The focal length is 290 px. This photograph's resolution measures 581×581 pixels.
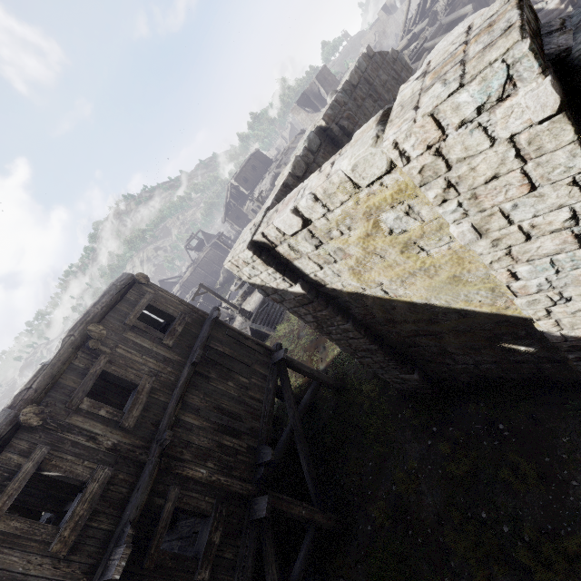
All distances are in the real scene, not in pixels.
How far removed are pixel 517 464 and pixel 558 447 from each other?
2.83ft

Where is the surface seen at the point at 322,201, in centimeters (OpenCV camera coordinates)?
(50, -138, 448)

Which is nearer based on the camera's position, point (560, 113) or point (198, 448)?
point (560, 113)

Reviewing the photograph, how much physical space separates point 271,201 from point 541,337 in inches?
234

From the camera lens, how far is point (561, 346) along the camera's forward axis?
468 centimetres

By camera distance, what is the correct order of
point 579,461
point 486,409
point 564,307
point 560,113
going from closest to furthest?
point 560,113, point 564,307, point 579,461, point 486,409

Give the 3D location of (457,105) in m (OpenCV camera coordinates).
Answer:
(1.49, -1.64, 2.58)

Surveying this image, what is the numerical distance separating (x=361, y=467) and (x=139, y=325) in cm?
819

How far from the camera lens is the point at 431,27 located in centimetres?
2377

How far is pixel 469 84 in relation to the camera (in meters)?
2.43

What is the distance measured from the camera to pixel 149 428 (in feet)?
22.7

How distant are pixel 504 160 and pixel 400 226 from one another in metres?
1.61

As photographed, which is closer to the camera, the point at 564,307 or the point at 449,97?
the point at 449,97

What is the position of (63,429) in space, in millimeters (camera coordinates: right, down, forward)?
(-4611, 2826, 5891)

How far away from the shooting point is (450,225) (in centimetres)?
364

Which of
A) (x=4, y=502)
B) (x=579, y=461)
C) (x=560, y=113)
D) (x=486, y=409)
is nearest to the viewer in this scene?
(x=560, y=113)

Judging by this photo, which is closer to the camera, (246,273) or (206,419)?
(246,273)

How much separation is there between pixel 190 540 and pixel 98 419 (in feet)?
16.8

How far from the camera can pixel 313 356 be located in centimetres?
1644

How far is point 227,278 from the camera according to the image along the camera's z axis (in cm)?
4666

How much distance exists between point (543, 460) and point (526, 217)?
5.59 metres

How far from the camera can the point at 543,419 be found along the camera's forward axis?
6.22m

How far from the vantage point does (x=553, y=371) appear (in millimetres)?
5910
